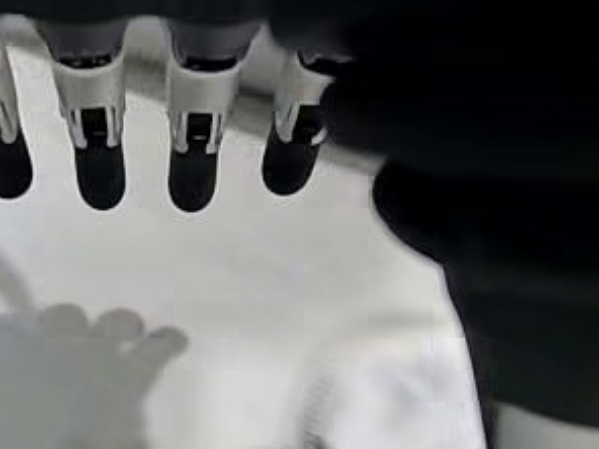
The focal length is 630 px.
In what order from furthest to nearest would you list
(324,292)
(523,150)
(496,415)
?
(324,292), (496,415), (523,150)

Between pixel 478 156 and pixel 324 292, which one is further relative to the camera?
pixel 324 292

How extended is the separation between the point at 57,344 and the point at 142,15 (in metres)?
0.17

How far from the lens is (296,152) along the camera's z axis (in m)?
0.17

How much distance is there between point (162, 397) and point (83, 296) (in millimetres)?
53

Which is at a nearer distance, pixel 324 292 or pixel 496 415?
pixel 496 415

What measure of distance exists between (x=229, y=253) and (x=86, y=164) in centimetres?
11.4

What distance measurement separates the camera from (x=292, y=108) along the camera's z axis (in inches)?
5.99

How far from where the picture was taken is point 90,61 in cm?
14.3

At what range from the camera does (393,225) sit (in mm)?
74

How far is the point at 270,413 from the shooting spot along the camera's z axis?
0.27 meters

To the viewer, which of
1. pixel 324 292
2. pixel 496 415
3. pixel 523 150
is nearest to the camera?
pixel 523 150

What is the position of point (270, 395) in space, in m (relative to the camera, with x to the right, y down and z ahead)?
(-0.012, 0.075, 0.275)

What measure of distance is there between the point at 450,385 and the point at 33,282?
0.20 meters

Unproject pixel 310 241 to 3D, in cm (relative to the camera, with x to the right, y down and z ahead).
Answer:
(0.5, 0.8, 30.2)

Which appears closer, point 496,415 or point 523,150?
point 523,150

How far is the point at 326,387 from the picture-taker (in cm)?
29.1

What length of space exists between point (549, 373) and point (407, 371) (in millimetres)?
245

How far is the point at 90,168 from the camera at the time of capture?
171mm

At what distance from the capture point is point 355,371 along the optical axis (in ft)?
0.99

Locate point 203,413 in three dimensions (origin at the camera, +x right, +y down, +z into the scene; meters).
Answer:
(-0.040, 0.079, 0.256)

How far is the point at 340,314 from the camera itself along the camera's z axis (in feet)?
0.99
